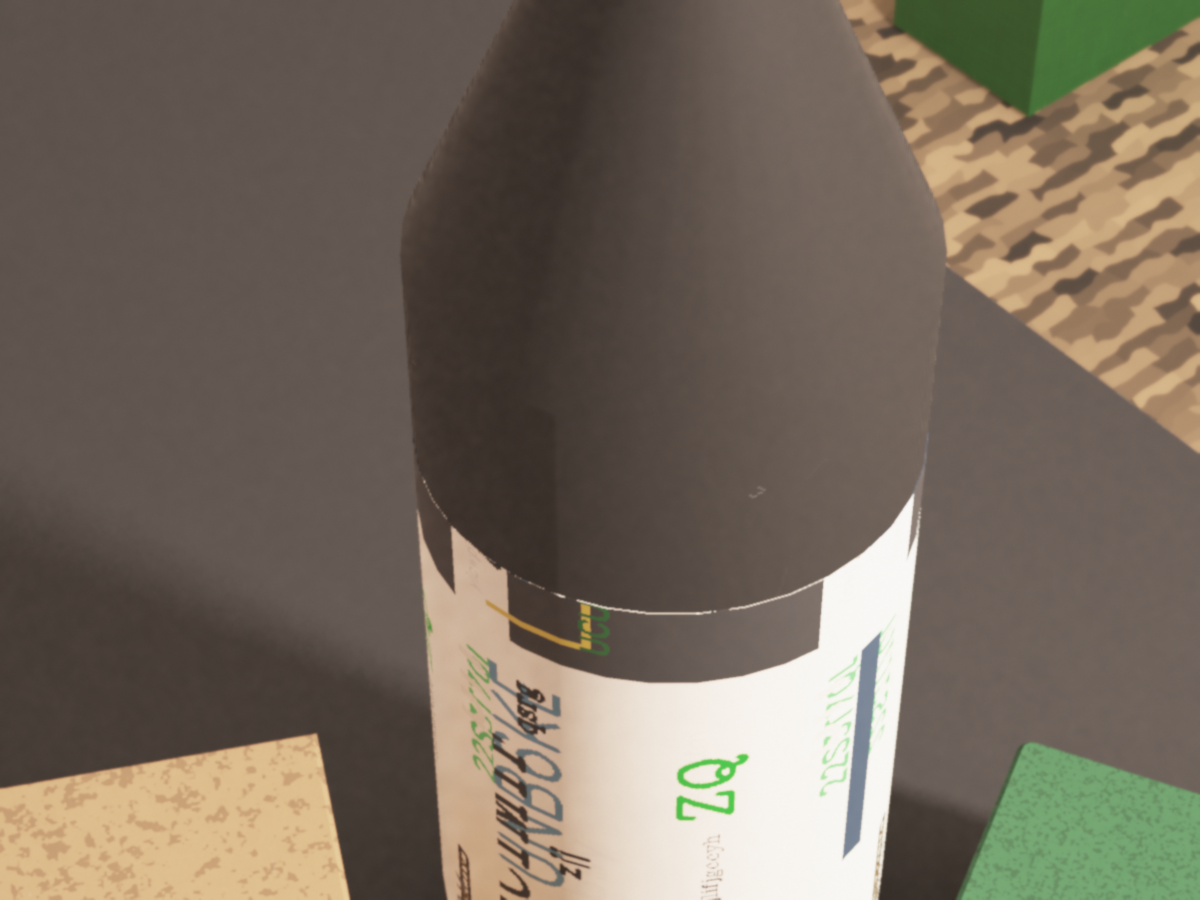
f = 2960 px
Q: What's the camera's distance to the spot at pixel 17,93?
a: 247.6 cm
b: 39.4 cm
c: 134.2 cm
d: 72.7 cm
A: d
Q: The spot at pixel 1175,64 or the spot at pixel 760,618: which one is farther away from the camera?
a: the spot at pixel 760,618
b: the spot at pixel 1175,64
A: b
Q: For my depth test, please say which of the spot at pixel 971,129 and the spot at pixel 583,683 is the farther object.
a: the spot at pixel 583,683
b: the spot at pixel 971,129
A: b
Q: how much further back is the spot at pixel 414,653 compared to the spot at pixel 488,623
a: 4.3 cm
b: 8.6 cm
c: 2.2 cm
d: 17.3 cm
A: d
